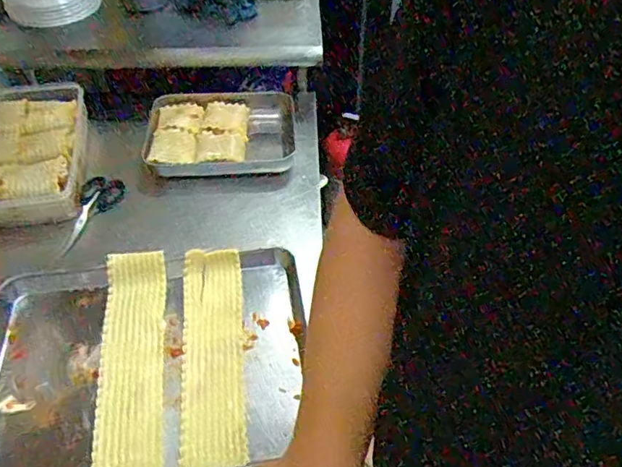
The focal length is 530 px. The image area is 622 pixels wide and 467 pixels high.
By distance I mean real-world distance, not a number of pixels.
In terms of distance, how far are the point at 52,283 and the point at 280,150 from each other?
0.453 meters

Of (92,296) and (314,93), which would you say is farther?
(314,93)

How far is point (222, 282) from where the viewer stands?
2.443 feet

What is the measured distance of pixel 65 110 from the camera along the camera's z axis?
0.882 metres

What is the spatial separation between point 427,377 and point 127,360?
0.418m

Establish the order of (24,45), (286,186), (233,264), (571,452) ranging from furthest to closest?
(24,45) > (286,186) > (233,264) > (571,452)

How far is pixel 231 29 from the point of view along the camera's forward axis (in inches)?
37.69

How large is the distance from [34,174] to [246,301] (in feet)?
1.208

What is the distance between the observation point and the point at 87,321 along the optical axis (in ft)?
2.299

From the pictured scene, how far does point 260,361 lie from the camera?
26.91 inches

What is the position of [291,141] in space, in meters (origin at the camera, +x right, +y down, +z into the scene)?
(-0.037, -0.171, 0.994)

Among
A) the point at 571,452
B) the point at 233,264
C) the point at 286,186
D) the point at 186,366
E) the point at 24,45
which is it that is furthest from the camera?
the point at 24,45

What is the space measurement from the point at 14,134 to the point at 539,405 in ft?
2.697

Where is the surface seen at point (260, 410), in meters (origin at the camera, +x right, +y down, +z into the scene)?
(-0.060, 0.211, 0.639)

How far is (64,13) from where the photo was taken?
923mm

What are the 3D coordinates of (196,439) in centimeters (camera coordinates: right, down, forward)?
(-13.0, 23.4, 61.0)

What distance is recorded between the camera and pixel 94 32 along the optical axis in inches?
38.43

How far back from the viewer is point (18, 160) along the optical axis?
2.643 ft

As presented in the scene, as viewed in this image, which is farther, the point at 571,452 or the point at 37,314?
the point at 37,314

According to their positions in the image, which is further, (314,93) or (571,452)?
(314,93)

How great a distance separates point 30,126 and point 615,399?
0.866 metres

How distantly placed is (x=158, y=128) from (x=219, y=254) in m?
0.293

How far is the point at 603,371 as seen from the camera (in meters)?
0.377
